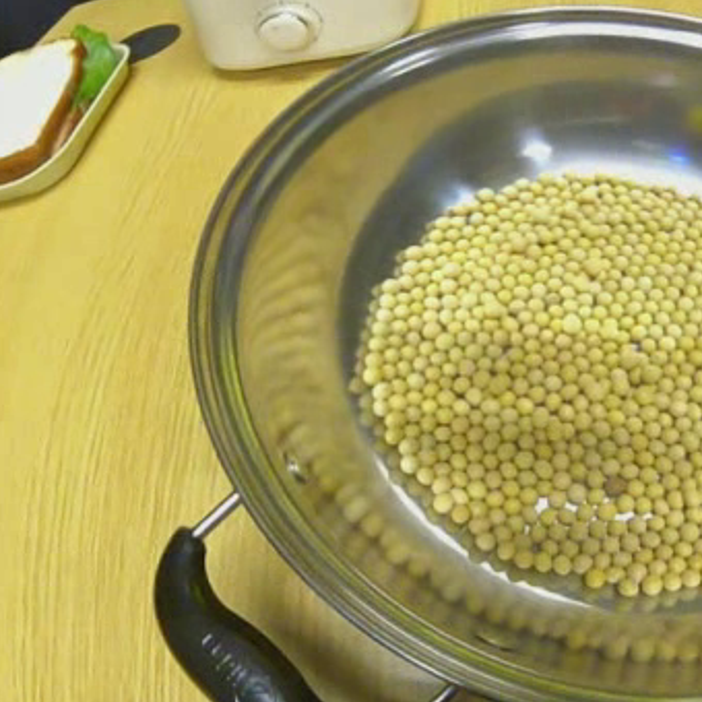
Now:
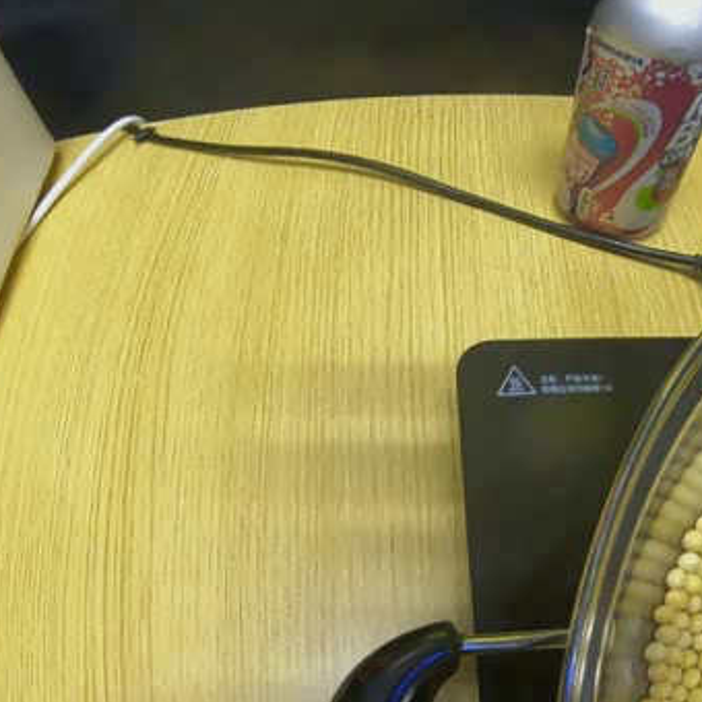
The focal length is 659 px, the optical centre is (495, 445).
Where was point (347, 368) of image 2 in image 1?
hidden
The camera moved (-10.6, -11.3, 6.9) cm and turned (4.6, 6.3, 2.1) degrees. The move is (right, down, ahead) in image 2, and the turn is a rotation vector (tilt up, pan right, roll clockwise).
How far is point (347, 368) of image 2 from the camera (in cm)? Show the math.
Same point in image 1: hidden, so can't triangulate
Depth by eye ~ 23.7 cm
